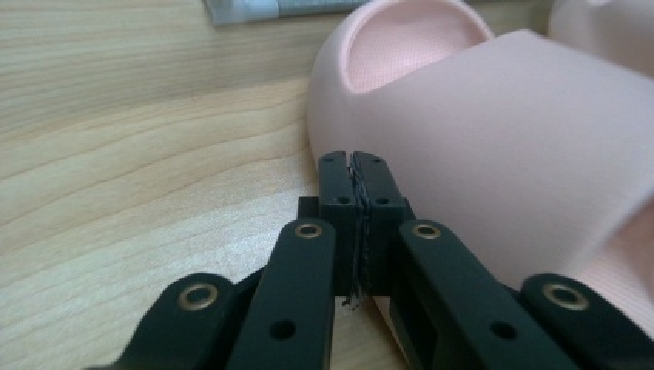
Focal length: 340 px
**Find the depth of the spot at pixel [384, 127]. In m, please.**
0.113m

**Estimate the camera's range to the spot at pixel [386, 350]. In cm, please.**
11.9cm

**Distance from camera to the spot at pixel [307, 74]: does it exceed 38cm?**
No

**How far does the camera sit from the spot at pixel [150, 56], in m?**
0.156m

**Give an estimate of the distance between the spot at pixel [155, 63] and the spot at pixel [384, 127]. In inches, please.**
4.5in

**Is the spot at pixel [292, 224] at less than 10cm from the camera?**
Yes

